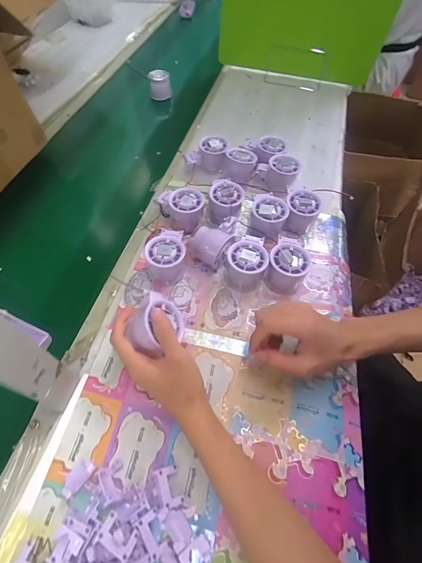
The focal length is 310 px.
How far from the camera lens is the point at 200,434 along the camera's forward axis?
1.107 ft

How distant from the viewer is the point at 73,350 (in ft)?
1.377

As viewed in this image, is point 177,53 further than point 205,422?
Yes

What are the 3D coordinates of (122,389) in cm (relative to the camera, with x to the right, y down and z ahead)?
(-11.2, 13.3, 39.7)

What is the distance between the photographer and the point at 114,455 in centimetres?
36.5

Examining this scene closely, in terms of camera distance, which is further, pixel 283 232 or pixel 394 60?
pixel 394 60

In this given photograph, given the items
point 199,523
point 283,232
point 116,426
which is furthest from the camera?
point 283,232

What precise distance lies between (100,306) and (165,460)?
0.731ft

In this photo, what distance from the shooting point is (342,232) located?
557 mm

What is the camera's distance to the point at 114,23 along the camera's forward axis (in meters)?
0.992

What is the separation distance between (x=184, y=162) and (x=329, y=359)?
0.438 meters

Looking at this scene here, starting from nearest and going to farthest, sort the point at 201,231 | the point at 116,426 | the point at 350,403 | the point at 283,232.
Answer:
1. the point at 116,426
2. the point at 350,403
3. the point at 201,231
4. the point at 283,232

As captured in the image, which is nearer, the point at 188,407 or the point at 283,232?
the point at 188,407

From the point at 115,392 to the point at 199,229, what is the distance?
0.257m

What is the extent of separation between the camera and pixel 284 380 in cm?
41.9

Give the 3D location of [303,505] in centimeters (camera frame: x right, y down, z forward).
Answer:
(9.5, 23.1, 35.9)

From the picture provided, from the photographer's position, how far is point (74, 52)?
101.0cm

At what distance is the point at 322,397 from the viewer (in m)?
0.416

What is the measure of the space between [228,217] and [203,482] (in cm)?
35.3

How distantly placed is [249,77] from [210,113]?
0.165 meters

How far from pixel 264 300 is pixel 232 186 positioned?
199 mm

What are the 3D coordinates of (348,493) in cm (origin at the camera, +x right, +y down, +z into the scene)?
(14.7, 22.7, 37.6)

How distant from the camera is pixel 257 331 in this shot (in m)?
0.364
